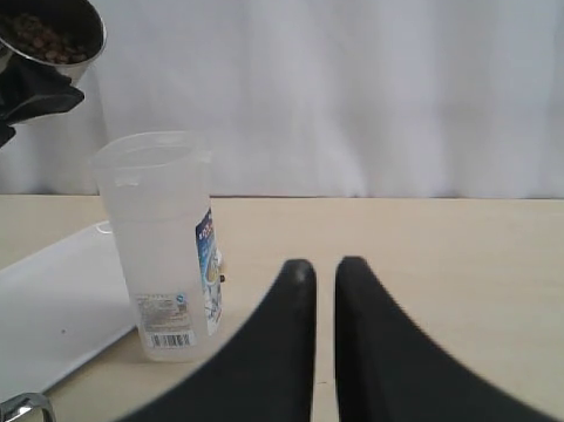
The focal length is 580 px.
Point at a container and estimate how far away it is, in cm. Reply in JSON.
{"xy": [161, 244], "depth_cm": 40.3}
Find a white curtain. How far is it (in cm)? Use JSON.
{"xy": [401, 50], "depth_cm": 64.2}
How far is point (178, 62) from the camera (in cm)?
68.9
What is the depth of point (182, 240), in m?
0.407
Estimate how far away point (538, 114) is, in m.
0.644
